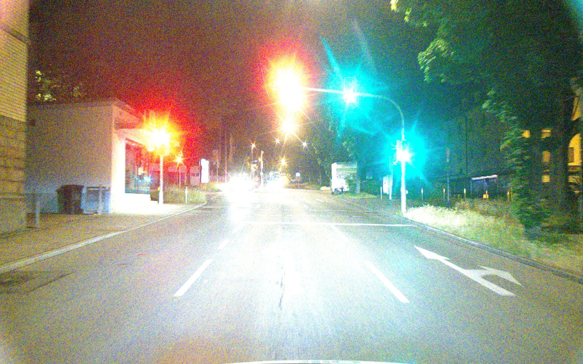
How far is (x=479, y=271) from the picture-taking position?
828 cm

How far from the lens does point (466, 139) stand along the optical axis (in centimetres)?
5037

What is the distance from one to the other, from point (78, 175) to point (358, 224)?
11.1 metres

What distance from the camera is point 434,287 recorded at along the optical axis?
7.02 m

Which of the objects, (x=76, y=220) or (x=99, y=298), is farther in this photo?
(x=76, y=220)

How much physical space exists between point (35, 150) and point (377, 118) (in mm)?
26763

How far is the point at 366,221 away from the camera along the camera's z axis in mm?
18108

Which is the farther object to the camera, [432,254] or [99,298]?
[432,254]

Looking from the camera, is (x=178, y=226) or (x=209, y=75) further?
(x=209, y=75)

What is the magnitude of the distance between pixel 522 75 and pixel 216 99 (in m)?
19.3

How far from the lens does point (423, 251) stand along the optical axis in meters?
10.5

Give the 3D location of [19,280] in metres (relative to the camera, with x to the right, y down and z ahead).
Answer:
(-4.11, 1.44, 7.28)

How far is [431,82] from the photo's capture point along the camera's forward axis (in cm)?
1377

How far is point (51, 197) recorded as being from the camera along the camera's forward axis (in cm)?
1956

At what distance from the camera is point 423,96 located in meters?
40.9

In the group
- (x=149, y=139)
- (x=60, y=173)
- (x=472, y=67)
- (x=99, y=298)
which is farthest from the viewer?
(x=149, y=139)

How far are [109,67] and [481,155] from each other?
33319 mm

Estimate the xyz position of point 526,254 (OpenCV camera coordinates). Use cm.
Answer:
(455, 141, 969)

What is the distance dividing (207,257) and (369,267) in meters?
3.11

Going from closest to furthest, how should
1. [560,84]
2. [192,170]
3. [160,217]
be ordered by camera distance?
[560,84]
[160,217]
[192,170]

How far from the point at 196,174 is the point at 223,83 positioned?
45.3m

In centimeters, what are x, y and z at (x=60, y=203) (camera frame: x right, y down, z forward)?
(-908, 89, 1888)

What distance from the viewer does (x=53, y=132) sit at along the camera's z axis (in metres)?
19.7
